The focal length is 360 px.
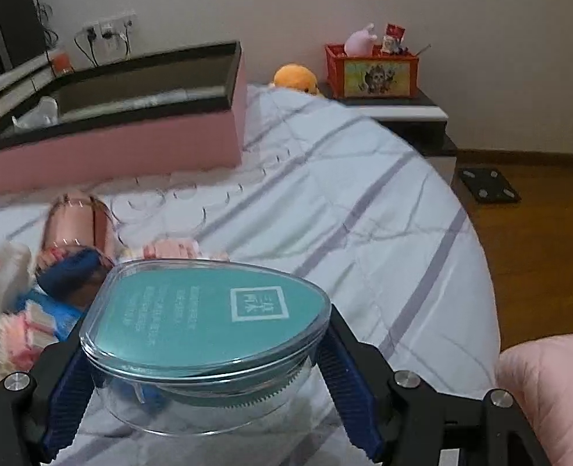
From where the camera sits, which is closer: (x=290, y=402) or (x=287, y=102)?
(x=290, y=402)

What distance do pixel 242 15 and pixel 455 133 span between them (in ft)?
3.566

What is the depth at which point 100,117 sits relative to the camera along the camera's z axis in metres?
0.236

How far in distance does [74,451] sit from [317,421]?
97mm

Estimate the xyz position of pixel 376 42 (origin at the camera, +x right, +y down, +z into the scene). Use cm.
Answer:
(37.9, -71.4, 122.0)

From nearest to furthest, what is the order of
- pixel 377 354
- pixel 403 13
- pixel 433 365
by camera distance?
pixel 377 354
pixel 433 365
pixel 403 13

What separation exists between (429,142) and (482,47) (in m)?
0.641

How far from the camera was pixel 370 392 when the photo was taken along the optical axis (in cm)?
7.7

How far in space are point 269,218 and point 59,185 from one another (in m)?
0.198

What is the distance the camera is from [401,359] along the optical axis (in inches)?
5.57

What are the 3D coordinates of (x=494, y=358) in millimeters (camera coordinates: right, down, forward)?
(100, 57, 140)

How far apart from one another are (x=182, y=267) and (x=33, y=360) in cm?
8.3

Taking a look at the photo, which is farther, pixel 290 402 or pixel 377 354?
pixel 290 402

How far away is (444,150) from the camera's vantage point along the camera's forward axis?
3.808 ft

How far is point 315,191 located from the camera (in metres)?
0.238

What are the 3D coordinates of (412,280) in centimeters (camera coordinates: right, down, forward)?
(6.6, 2.4, 17.6)

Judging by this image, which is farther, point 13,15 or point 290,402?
point 13,15

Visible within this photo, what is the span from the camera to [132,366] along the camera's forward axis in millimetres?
78

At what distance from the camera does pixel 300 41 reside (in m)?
1.263

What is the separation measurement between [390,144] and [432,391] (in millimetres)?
244

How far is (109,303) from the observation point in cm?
9.8

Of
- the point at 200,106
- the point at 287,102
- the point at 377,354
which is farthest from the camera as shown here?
the point at 287,102

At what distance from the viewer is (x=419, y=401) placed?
0.073m
